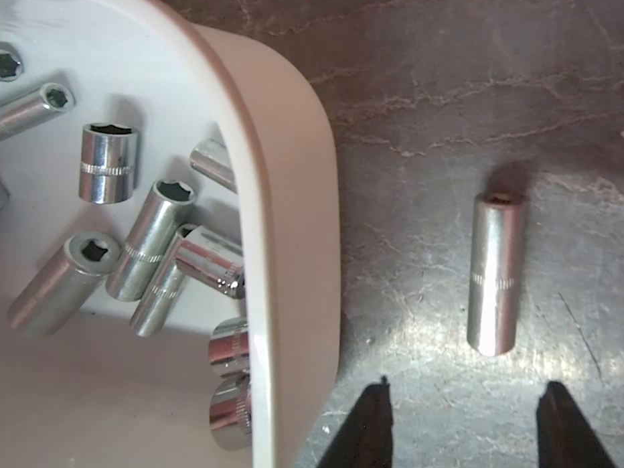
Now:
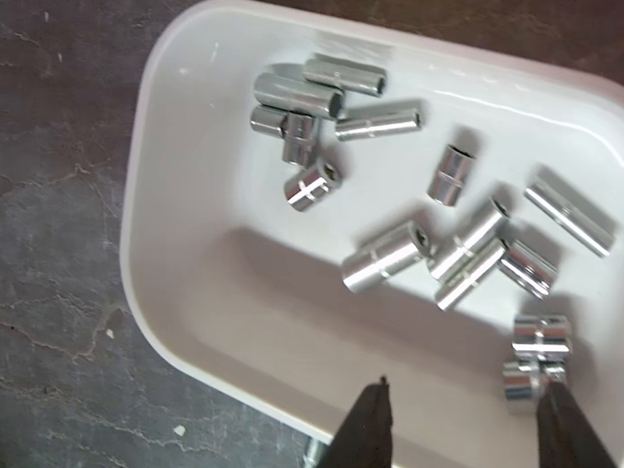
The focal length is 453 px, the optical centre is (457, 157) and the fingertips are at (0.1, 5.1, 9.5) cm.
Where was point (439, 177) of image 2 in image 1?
[84, 169]
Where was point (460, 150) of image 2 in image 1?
[112, 128]
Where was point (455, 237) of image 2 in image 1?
[125, 240]
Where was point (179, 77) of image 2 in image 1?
out of view
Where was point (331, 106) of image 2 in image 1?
out of view
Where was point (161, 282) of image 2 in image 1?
out of view
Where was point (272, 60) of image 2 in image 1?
out of view
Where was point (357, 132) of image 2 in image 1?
out of view
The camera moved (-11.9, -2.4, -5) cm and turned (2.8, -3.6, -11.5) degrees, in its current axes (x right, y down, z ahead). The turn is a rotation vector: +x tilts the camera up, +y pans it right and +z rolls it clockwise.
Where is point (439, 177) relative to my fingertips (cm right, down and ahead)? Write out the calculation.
Same point in image 1: (84, 169)
Lens distortion: small
Without the rotation = (84, 169) rotated by (-2.8, 3.6, 11.5) degrees = (132, 122)
Parallax in x = 132 - 439 = -307 px
Pixels from centre = 132 - 457 = -325 px
Depth = (focal length · move right - pixels from centre · move ahead) / parallax = (453 · (-11.9) - (-325) · (-5)) / (-307) = (-5390.7 - 1625) / (-307) = -7015.7 / (-307) = 22.9 cm
Right of the camera = (x - centre x) · depth / focal length = (439 - 457) · 22.9 / 453 = -0.9 cm
Down from the camera = (y - centre y) · depth / focal length = (177 - 157) · 22.9 / 453 = 1.0 cm
Offset = (right, down, depth) - fingertips = (-0.9, 1.0, 22.9) - (0.1, 5.1, 9.5) = (-1.0, -4.1, 13.4) cm
If I closed now, would that point be between the fingertips? no
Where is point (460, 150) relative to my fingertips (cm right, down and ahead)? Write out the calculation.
Same point in image 1: (112, 128)
Lens distortion: small
Without the rotation = (112, 128) rotated by (-2.8, 3.6, 11.5) degrees = (166, 89)
Parallax in x = 166 - 460 = -294 px
Pixels from centre = 166 - 457 = -291 px
Depth = (focal length · move right - pixels from centre · move ahead) / parallax = (453 · (-11.9) - (-291) · (-5)) / (-294) = (-5390.7 - 1455) / (-294) = -6845.7 / (-294) = 23.3 cm
Right of the camera = (x - centre x) · depth / focal length = (460 - 457) · 23.3 / 453 = 0.2 cm
Down from the camera = (y - centre y) · depth / focal length = (150 - 157) · 23.3 / 453 = -0.4 cm
Offset = (right, down, depth) - fingertips = (0.2, -0.4, 23.3) - (0.1, 5.1, 9.5) = (0.1, -5.5, 13.8) cm
If I closed now, would that point be between the fingertips? no
